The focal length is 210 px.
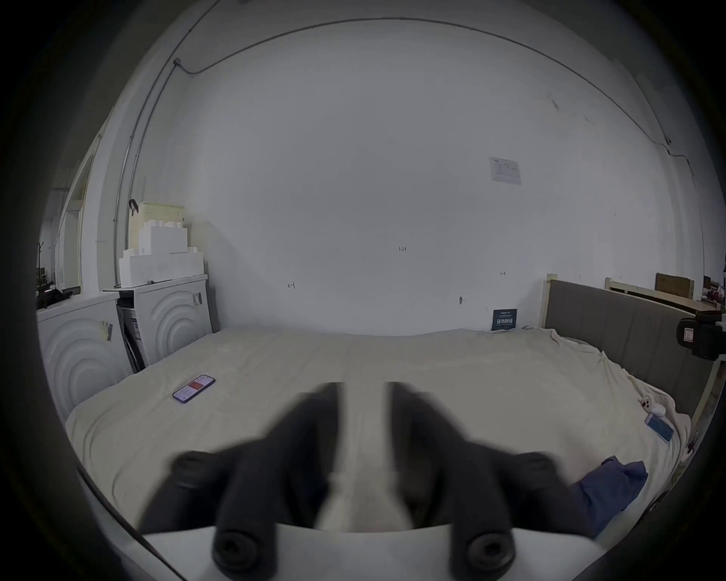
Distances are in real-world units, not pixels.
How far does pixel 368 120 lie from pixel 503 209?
96.6 centimetres

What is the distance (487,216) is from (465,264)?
322 mm

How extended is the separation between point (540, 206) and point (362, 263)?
122.2 centimetres

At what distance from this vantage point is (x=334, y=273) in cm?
119.5

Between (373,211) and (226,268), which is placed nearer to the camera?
(373,211)

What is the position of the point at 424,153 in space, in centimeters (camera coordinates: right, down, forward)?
(35.1, -79.1, 103.6)

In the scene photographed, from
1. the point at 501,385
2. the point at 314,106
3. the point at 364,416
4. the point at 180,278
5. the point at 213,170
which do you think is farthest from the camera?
the point at 213,170

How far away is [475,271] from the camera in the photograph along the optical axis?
1.119 m

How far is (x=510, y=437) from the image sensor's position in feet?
1.175

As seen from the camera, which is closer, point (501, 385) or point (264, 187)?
point (501, 385)

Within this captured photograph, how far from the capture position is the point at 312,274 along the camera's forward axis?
3.962 ft

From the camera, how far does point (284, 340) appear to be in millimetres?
1028

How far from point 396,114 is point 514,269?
1183 millimetres

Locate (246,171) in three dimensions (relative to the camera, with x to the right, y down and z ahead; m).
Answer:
(-0.776, -0.797, 1.142)

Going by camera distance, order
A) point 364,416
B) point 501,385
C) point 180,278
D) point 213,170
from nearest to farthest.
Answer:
point 364,416 → point 501,385 → point 180,278 → point 213,170

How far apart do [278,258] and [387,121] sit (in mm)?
1071

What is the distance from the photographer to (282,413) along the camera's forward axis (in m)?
0.491

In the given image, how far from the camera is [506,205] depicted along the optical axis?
1.036 m

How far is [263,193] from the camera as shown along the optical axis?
115.8cm

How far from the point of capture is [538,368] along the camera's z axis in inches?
23.90

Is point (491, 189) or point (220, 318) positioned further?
point (220, 318)

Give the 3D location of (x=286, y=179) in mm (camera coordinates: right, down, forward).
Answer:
(-465, -673, 1132)

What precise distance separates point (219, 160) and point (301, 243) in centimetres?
96.6
